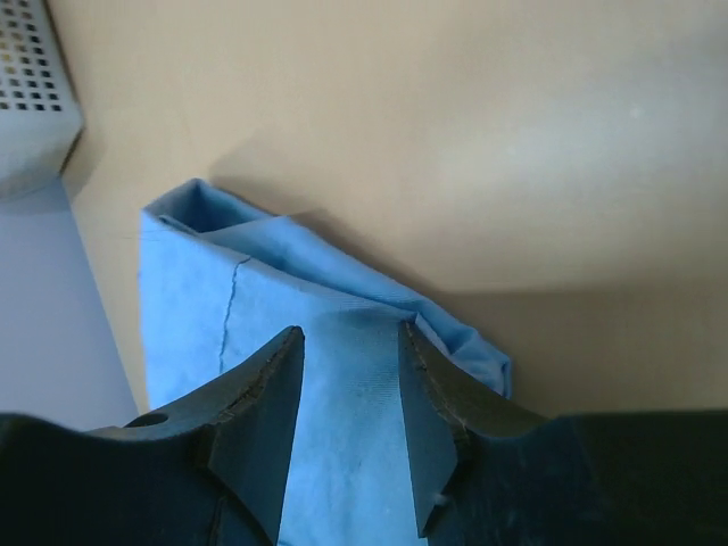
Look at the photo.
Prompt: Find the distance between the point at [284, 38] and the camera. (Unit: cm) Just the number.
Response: 16.9

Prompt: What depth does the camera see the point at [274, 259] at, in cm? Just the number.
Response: 18.9

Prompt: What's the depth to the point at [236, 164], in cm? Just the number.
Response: 22.7

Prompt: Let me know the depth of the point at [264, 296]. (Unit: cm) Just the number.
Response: 18.6

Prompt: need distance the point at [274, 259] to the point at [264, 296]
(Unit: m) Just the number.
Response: 0.016

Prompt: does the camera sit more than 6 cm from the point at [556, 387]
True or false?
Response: True

